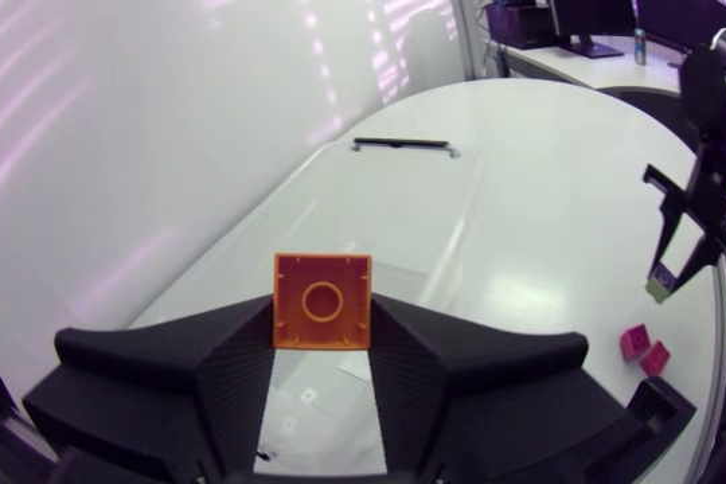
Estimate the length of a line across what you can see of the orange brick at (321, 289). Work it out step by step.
Real size ~ 3.1 cm
Opposite edges: (321, 348), (322, 254)
Size in the image = sqrt((322 - 321)**2 + (348 - 254)**2) = 94 px
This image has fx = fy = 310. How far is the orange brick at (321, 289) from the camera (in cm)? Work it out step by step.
Depth = focal length * real size / size in the image = 310 * 3.1 / 94 = 10.2 cm
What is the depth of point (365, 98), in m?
0.83
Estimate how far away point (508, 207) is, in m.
0.41
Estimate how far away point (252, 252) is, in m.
0.54
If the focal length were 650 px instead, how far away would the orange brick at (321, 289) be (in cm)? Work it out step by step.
Depth = focal length * real size / size in the image = 650 * 3.1 / 94 = 21.4 cm
